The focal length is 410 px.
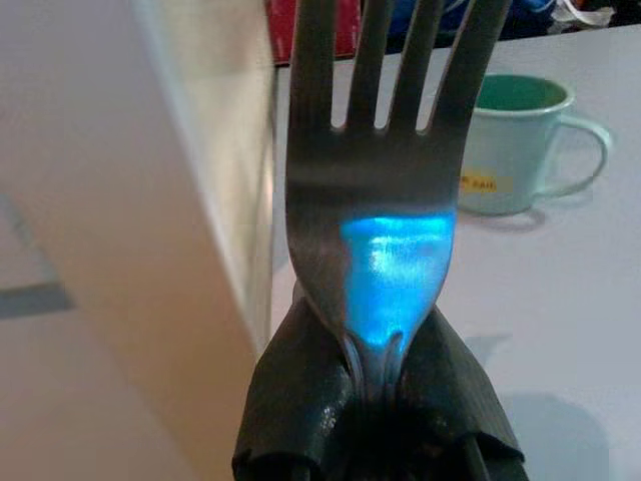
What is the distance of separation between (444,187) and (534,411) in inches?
6.68

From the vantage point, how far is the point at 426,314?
7.0 cm

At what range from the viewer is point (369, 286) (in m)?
0.07

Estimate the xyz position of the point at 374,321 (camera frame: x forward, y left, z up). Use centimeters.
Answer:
(6.7, -0.8, -1.3)

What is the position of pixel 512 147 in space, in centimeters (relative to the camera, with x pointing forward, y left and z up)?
(26.4, -12.3, 6.0)

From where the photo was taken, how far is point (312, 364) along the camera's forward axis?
0.06m

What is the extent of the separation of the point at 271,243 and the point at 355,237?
24.5cm

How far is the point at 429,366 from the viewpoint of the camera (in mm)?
62

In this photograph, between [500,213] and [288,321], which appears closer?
[288,321]

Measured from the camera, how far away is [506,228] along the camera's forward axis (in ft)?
0.99

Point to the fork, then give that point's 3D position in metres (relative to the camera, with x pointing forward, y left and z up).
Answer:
(386,200), at (0.076, -0.012, 0.007)

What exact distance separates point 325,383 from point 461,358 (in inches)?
0.88

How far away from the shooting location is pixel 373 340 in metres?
0.07

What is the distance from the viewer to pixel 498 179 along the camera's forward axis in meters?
0.28

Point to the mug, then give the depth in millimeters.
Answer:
(513, 140), 261 millimeters

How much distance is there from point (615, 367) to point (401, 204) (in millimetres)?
205

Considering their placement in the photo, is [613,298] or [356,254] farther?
[613,298]

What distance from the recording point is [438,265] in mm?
74

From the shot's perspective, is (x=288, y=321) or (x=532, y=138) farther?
(x=532, y=138)
